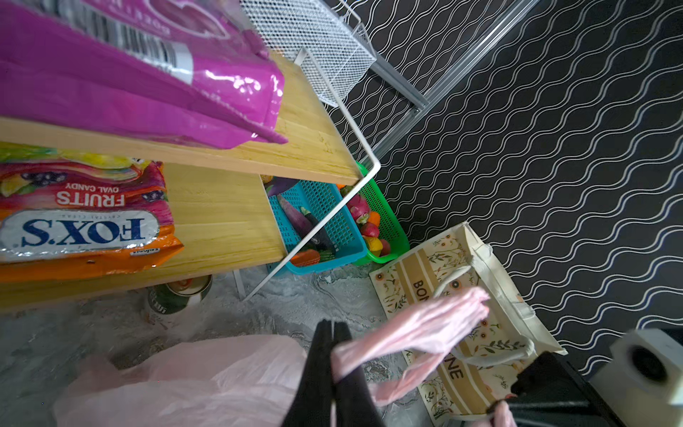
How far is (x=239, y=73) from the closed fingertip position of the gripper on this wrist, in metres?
0.112

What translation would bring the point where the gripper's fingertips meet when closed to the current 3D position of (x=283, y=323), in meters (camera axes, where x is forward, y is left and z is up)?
(0.376, 0.102, -0.177)

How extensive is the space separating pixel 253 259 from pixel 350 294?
0.383m

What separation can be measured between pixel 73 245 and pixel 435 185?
0.809m

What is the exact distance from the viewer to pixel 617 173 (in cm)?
51.9

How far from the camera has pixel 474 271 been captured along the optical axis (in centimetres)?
52.9

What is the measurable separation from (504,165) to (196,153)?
0.760 metres

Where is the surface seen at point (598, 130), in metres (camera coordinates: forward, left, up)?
(0.542, -0.599, 0.146)

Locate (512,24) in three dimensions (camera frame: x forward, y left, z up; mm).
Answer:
(661, -494, 454)

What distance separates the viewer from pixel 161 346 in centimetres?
33.6

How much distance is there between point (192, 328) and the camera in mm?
371

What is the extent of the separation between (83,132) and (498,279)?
2.608ft

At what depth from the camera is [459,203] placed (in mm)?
733

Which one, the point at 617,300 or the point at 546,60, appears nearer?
the point at 617,300

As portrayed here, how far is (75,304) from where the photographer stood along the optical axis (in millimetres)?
304

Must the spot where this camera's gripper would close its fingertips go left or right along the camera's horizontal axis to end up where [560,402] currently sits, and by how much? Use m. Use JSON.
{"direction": "right", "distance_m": 0.176}

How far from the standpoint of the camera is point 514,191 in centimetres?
64.2

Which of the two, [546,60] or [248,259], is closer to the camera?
[248,259]

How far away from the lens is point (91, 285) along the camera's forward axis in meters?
0.204

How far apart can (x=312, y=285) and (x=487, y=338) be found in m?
0.391

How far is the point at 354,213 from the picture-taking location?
75.9cm

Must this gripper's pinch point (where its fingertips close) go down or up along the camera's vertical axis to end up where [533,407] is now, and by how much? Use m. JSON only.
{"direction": "down", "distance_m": 0.098}

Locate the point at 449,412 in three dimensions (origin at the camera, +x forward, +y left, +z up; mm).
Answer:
(557, -267, -465)

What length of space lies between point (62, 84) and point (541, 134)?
2.705ft

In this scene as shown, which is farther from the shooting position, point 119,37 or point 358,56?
point 358,56

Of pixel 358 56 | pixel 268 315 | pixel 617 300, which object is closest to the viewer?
pixel 358 56

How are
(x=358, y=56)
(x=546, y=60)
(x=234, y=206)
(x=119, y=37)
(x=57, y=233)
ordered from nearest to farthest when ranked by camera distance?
(x=119, y=37), (x=57, y=233), (x=234, y=206), (x=358, y=56), (x=546, y=60)
